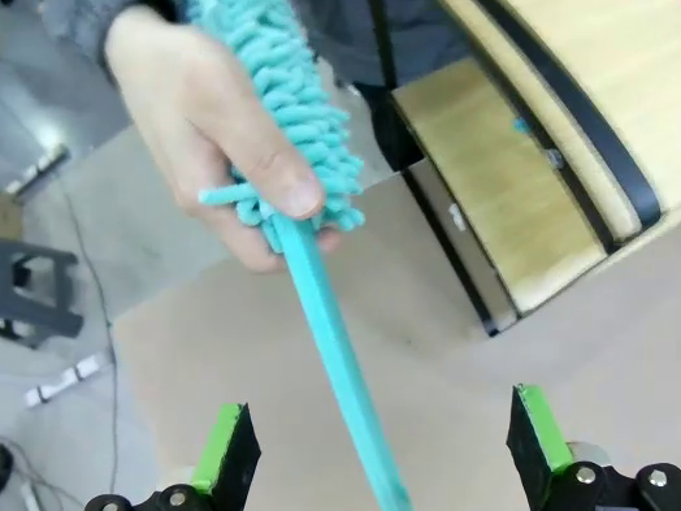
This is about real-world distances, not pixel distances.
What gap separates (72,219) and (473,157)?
1.813 metres

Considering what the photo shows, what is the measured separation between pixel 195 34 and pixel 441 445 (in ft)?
1.341

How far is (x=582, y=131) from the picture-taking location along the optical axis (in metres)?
0.136

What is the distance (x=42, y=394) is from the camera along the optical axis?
1483mm

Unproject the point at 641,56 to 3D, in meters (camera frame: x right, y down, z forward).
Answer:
(0.115, -0.077, 0.144)

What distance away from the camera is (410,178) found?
50.9 centimetres

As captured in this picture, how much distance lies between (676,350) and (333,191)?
0.429m

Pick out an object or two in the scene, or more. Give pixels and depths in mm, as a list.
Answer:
- fluffy turquoise duster (326, 334): 202 mm

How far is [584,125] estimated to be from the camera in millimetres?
136

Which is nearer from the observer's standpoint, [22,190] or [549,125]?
[549,125]

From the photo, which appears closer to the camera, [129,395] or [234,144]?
[234,144]

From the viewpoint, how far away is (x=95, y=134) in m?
1.751

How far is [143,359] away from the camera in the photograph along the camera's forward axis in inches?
20.24

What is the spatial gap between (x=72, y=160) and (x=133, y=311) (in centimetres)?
162.5

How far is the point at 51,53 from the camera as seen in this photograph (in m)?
1.982

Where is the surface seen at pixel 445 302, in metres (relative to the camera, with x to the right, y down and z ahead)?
(0.106, 0.047, 0.468)

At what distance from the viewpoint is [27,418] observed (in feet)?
4.894

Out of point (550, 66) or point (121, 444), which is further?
point (121, 444)
